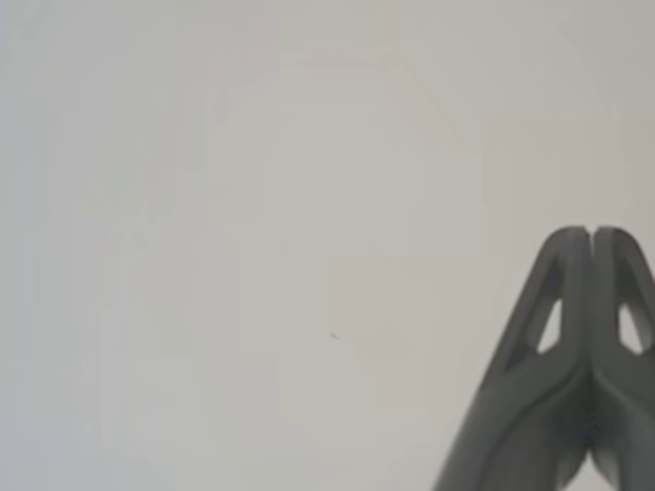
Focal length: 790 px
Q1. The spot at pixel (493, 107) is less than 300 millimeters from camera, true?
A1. No

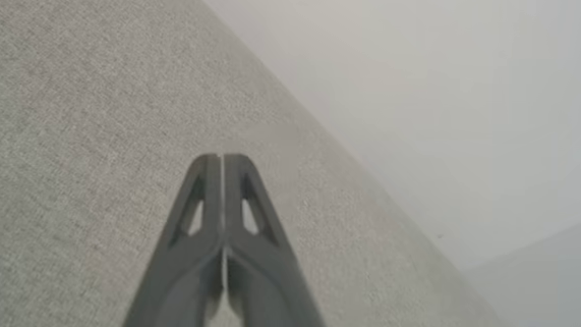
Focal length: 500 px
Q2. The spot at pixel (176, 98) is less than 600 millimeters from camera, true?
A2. Yes

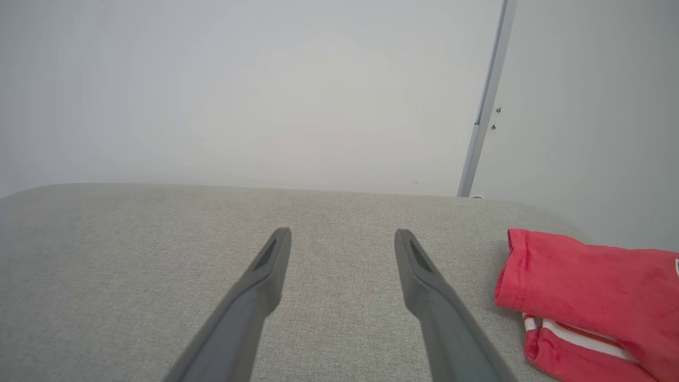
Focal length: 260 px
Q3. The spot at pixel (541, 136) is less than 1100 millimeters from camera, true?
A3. Yes

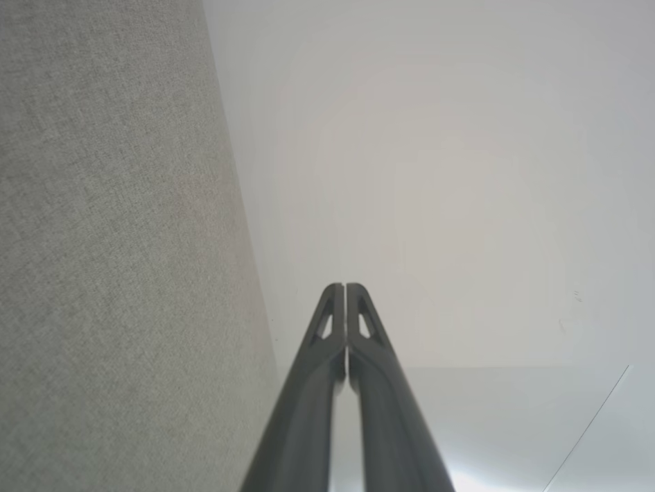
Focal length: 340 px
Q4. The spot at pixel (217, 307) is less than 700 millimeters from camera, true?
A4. Yes

